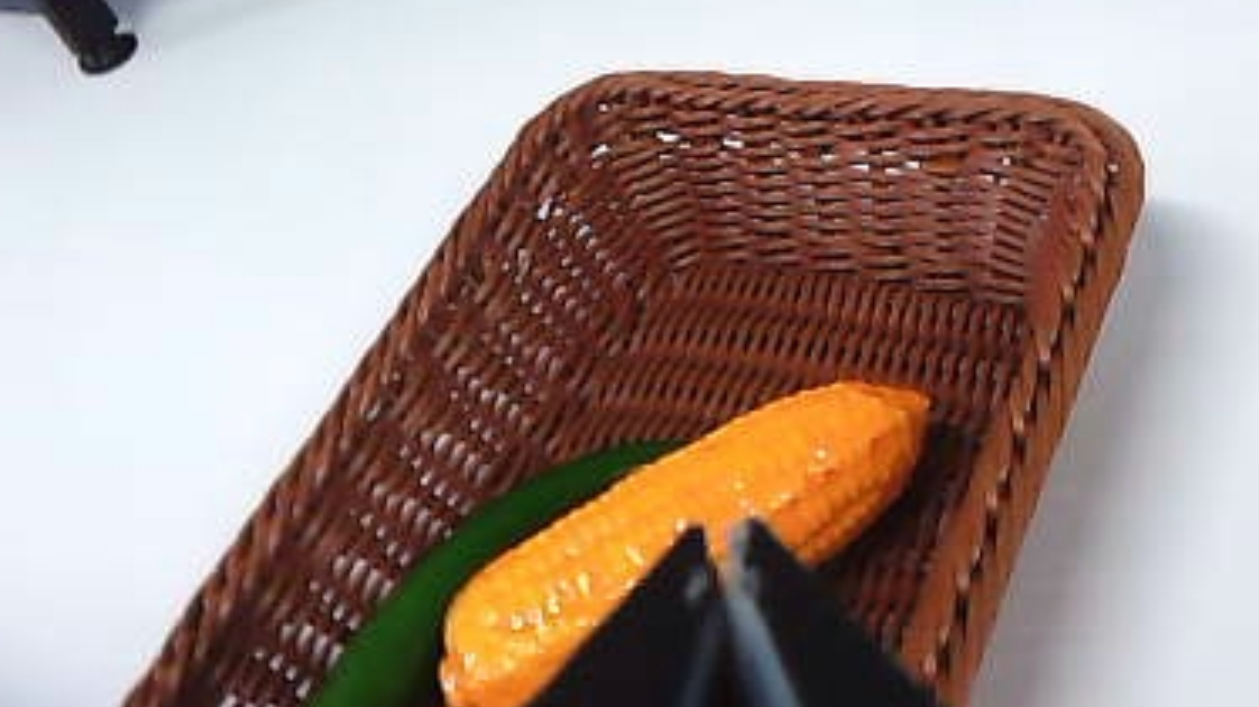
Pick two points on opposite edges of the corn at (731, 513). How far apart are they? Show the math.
Real span ≈ 13.3 cm
Edges: (445, 655), (927, 416)
Apparent span = √((927 − 445)² + (655 − 416)²) = 538 px
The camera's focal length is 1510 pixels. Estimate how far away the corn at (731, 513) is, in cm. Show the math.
Distance from the camera = focal length × real span ÷ apparent span = 1510 × 13.3 ÷ 538 = 37.3 cm
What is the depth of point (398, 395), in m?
0.421
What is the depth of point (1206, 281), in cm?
44.8
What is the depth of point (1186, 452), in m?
0.409
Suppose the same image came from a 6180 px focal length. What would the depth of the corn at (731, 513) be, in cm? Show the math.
Distance from the camera = focal length × real span ÷ apparent span = 6180 × 13.3 ÷ 538 = 152.8 cm
